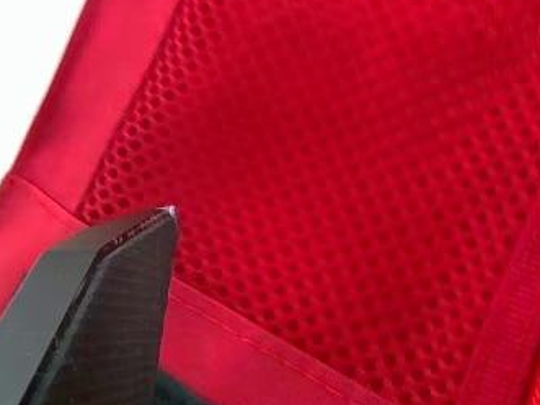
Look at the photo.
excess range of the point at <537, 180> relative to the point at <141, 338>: 29 mm
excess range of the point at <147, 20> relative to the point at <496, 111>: 47 mm
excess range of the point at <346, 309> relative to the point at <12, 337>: 55 mm
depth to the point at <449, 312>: 113 mm
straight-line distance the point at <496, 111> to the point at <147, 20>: 94 mm
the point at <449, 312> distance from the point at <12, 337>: 73 mm
